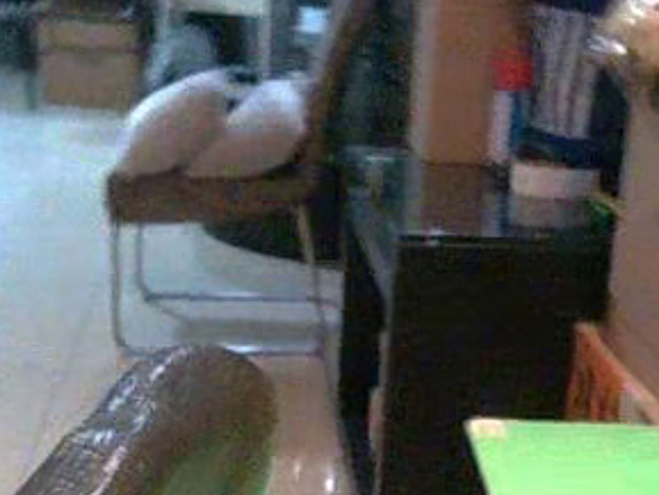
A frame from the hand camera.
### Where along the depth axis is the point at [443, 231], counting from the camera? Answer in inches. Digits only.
43.1

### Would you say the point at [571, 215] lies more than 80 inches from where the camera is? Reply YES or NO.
NO

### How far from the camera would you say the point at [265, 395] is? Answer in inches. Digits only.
4.0

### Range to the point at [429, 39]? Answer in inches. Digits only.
55.0

